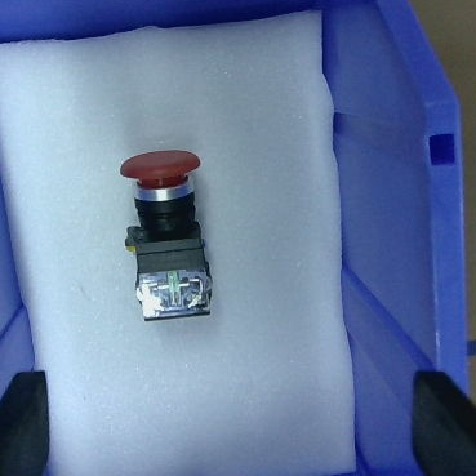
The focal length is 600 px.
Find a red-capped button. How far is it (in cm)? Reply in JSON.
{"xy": [158, 169], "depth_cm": 27.1}
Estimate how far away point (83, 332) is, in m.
0.321
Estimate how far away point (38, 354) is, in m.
0.322
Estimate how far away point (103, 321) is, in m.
0.320
